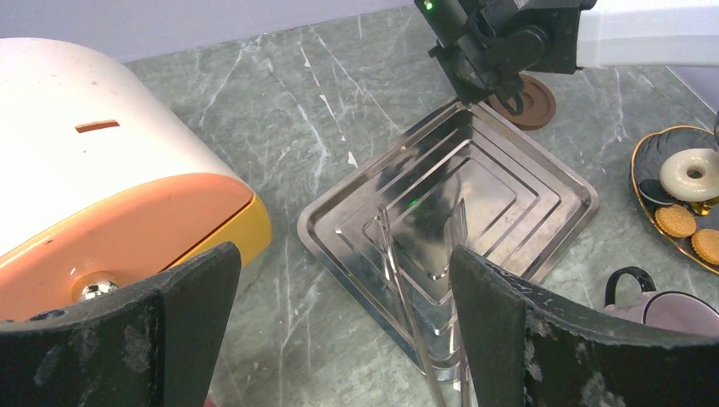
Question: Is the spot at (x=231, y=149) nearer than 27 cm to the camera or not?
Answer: no

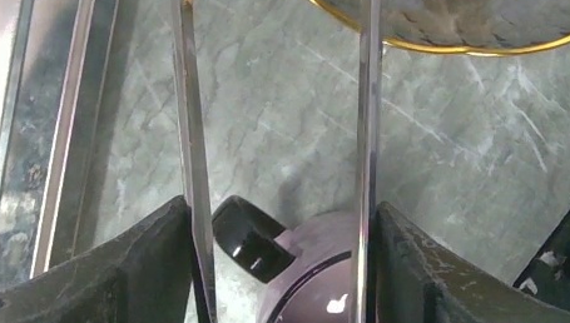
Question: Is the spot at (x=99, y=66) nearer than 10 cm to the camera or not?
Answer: no

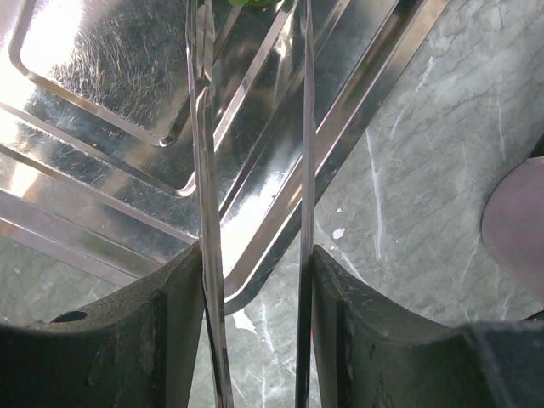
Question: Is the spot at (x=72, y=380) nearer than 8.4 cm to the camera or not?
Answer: yes

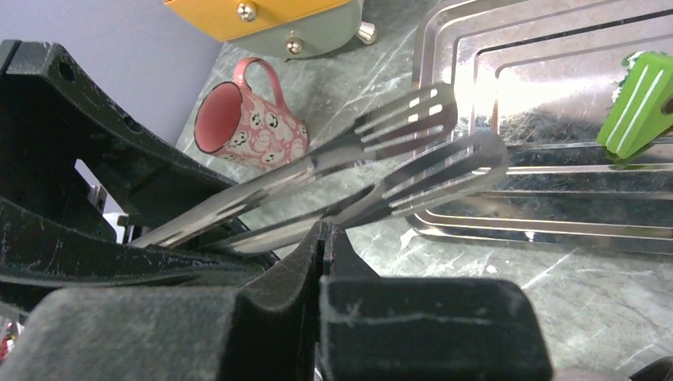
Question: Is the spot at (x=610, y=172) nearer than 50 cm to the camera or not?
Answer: yes

